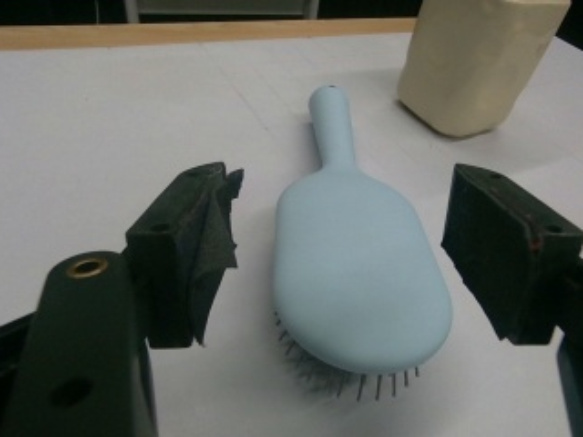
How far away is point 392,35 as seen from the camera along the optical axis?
0.471 meters

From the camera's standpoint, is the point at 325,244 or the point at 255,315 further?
the point at 255,315

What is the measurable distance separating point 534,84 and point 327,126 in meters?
0.315

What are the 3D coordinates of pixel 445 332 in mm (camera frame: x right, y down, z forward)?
(57, 42, 142)

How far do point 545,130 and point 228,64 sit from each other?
300 millimetres

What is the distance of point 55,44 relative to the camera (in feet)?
1.264

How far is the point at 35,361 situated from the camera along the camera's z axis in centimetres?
5.6

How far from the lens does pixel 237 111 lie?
1.006 ft

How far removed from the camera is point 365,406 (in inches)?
6.33

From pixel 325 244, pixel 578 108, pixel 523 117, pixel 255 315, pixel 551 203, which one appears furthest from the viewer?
pixel 578 108

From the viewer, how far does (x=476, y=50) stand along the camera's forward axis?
265mm

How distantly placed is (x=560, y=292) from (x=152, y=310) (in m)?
0.083

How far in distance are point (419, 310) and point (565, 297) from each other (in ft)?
0.240

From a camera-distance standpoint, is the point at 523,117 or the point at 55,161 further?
the point at 523,117

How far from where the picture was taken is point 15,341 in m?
0.069

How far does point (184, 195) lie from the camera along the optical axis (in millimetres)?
92

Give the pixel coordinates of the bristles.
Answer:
(343, 376)

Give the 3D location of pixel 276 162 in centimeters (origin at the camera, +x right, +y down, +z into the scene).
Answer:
(-1.0, -3.7, 26.8)
